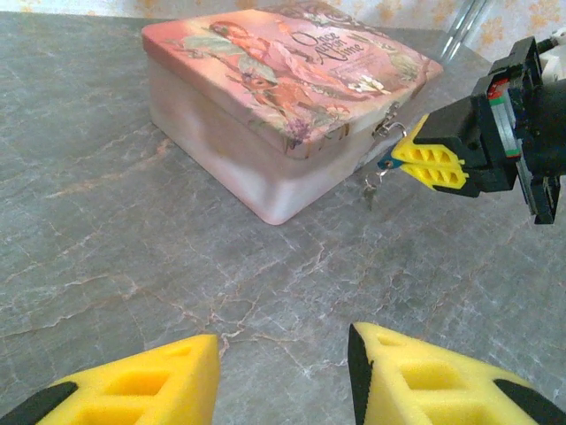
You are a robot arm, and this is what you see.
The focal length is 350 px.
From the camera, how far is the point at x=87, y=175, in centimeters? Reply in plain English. Maybe 27.3 cm.
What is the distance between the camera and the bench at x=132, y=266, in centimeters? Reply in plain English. 23.1 cm.
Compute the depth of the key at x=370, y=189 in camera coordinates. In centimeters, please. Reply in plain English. 33.5 cm.
